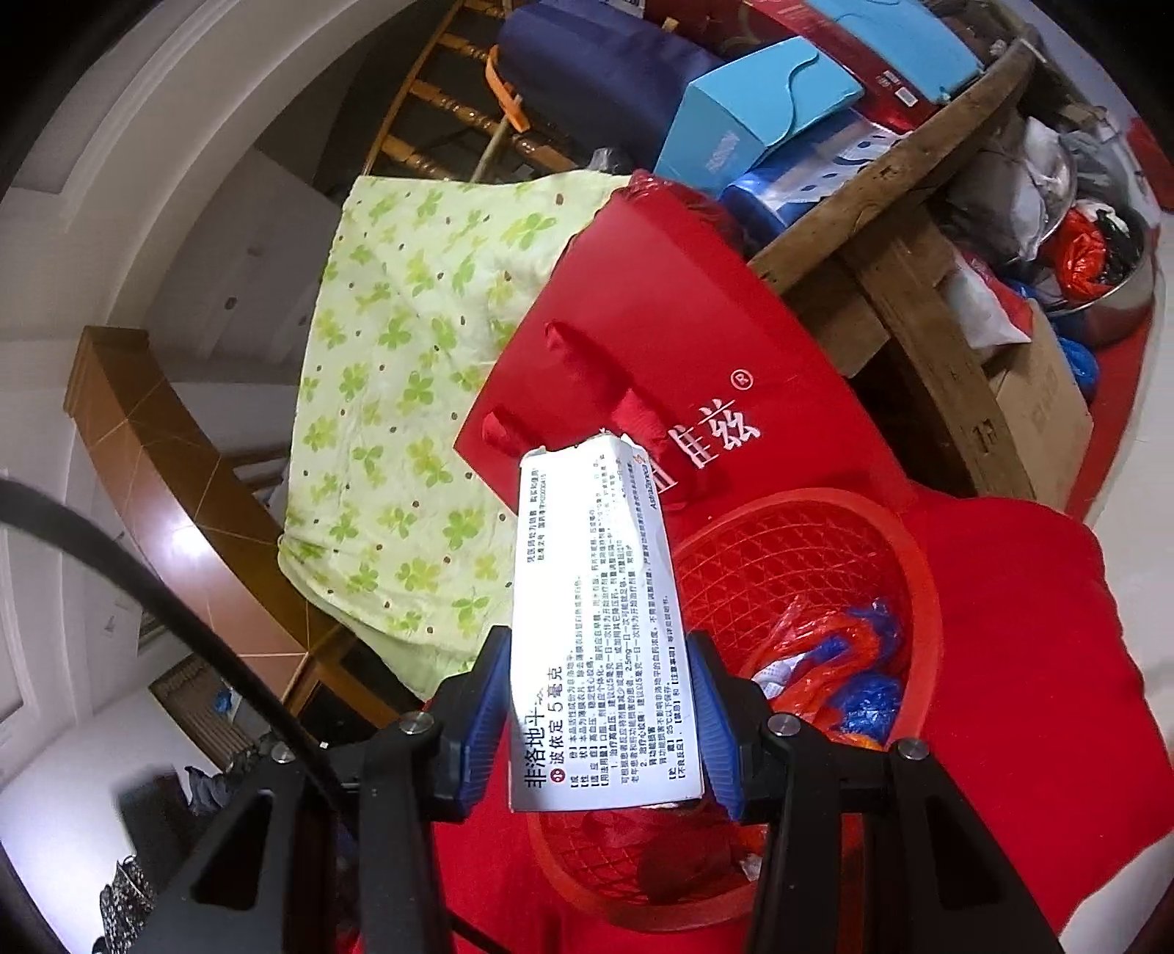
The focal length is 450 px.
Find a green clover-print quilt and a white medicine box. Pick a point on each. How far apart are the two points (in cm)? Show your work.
Green clover-print quilt: pixel (395, 412), depth ≈ 113.4 cm
White medicine box: pixel (598, 624), depth ≈ 11.1 cm
Offset across the image ≈ 63.3 cm
Depth offset = 113.4 − 11.1 = 102.3 cm
Distance = √(offset across the image² + depth offset²) = √(63.3² + 102.3²) = 120.3 cm
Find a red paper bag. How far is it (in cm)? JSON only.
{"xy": [660, 346], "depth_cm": 26.5}
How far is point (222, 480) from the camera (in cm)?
124.4
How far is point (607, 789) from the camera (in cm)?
8.6
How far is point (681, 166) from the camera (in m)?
0.43
